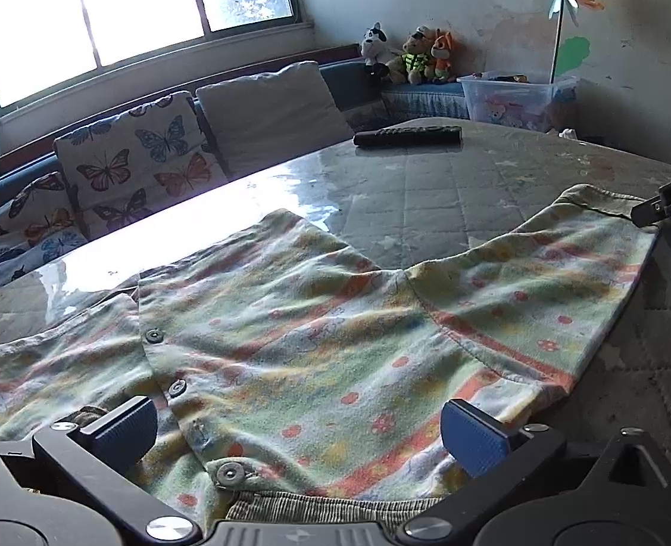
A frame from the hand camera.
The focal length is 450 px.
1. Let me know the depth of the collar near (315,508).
6.3 inches.
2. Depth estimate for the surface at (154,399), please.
9.7 inches.
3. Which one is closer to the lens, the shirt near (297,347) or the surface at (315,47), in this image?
The shirt near (297,347).
